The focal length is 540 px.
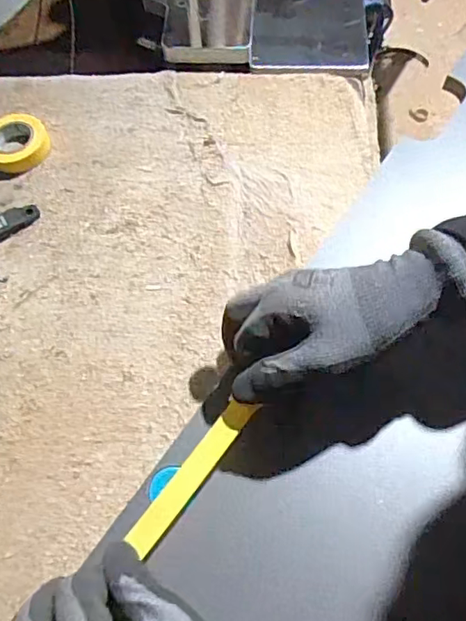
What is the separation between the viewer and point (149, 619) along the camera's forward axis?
294mm

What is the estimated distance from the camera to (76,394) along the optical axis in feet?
1.467

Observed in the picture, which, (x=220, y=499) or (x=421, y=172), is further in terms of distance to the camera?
(x=421, y=172)

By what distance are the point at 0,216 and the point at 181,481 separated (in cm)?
31.8

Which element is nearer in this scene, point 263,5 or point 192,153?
point 192,153

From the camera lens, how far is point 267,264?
49.0cm

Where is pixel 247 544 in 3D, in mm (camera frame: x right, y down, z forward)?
(10, 161, 372)

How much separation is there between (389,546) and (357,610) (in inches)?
1.80

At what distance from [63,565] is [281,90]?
49.7cm

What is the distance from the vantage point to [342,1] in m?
0.792

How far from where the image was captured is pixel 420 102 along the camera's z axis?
1.904 m

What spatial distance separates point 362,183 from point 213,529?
0.348 m

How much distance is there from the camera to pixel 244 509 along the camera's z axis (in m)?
0.380

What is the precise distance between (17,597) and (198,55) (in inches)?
21.40

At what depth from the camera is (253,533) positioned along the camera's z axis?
0.374 metres

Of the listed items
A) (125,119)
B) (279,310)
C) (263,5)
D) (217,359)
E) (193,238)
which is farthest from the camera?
(263,5)

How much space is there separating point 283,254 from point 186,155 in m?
0.153

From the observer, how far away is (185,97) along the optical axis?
23.18 inches

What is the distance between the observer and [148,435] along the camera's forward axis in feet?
1.409

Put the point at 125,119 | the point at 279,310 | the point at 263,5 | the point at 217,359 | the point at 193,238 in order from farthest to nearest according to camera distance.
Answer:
the point at 263,5 → the point at 125,119 → the point at 193,238 → the point at 217,359 → the point at 279,310

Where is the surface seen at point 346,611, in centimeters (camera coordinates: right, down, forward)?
(7.4, 19.7, 35.3)

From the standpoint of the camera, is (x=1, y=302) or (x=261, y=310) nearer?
(x=261, y=310)

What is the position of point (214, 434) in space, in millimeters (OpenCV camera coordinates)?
(-12, 84, 366)
